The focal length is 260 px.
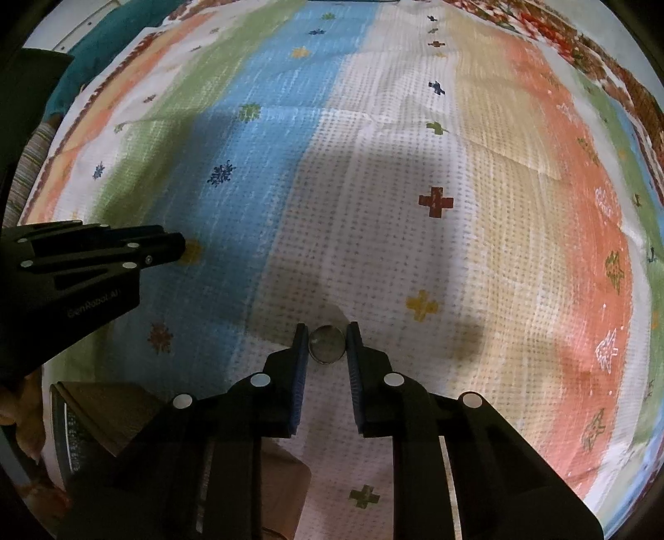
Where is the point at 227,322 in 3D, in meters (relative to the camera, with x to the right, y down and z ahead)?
(-0.057, 0.028, 0.130)

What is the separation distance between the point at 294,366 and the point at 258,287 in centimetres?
5.8

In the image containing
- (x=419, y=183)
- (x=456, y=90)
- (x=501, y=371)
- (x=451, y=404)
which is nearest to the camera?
(x=451, y=404)

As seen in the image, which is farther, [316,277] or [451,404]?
[316,277]

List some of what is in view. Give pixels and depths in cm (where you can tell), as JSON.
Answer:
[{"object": "brown box", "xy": [112, 411]}, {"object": "cloth", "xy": [477, 166], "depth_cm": 13.7}, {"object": "teal fabric", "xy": [96, 42]}, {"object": "round silvery ring", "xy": [327, 345]}]

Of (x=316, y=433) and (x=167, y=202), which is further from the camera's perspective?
(x=167, y=202)

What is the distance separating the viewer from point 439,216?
131 mm

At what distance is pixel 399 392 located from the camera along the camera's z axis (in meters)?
0.070

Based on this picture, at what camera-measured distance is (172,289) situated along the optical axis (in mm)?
138

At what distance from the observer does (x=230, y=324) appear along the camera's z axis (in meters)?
0.130

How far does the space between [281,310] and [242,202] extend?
71mm

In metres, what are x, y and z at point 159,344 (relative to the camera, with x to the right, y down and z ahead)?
(-0.107, 0.045, 0.129)

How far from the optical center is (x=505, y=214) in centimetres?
12.9

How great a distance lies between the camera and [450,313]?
119 millimetres

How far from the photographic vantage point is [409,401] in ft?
0.217

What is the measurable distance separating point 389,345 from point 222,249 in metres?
0.108

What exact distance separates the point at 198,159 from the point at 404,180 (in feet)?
0.489

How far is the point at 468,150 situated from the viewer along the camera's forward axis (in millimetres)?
140
